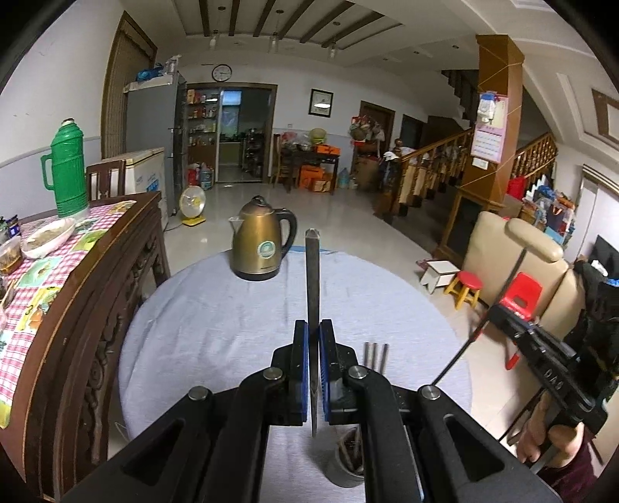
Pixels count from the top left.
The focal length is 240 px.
Say the depth of the grey-clothed table at <217, 310>. (in m) Format: JSON
Answer:
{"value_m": 0.56}
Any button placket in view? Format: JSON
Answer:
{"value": false}
